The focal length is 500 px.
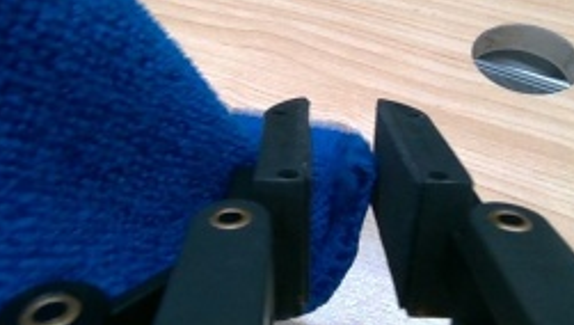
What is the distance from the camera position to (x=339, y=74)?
0.769 ft

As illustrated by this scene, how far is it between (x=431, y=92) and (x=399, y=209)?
149 millimetres

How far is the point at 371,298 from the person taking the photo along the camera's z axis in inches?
6.70

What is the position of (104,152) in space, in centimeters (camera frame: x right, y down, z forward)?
(-3.8, -0.2, 10.5)

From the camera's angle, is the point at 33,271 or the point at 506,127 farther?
the point at 506,127

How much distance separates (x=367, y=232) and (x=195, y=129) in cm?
10.6

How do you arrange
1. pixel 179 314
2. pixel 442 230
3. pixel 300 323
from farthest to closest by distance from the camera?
1. pixel 300 323
2. pixel 442 230
3. pixel 179 314

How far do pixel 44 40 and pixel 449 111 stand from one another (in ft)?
0.578

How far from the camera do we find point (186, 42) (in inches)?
10.21

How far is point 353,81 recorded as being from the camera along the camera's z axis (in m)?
0.231

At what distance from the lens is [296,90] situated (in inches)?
9.10

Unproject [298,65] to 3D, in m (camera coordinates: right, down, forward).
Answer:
(0.006, -0.048, 0.241)

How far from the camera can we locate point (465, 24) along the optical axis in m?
0.247

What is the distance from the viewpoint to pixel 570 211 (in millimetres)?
181

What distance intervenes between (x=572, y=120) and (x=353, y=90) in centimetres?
9.4

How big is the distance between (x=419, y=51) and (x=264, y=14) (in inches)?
3.41

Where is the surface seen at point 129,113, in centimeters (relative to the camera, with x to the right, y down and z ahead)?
(-3.3, -1.0, 10.4)

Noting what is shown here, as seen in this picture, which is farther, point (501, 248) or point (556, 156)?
point (556, 156)

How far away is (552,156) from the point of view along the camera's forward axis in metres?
0.195

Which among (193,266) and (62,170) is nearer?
(193,266)

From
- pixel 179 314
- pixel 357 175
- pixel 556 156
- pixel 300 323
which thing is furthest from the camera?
pixel 556 156

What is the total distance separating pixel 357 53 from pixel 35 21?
187mm

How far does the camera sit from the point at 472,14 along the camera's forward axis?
0.251m
